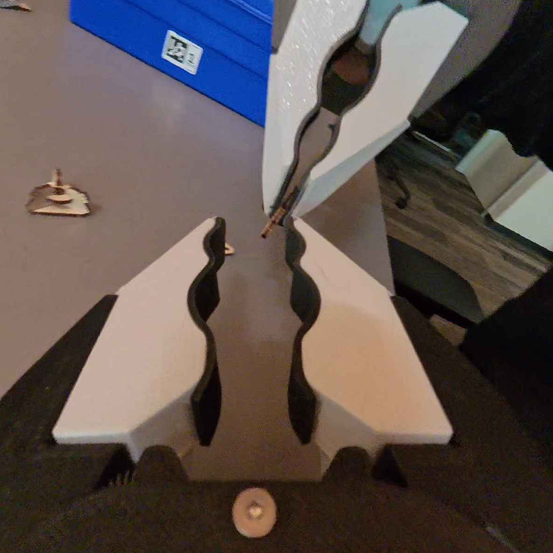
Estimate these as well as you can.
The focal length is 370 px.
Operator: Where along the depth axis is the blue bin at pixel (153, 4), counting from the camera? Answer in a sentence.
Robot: Looking through the camera, the blue bin at pixel (153, 4) is about 371 mm away.
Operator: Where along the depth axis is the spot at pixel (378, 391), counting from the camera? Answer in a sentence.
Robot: Looking through the camera, the spot at pixel (378, 391) is about 73 mm away.
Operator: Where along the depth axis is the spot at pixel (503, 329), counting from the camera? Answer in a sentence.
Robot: Looking through the camera, the spot at pixel (503, 329) is about 284 mm away.
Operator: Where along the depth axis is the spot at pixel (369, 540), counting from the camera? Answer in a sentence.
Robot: Looking through the camera, the spot at pixel (369, 540) is about 50 mm away.
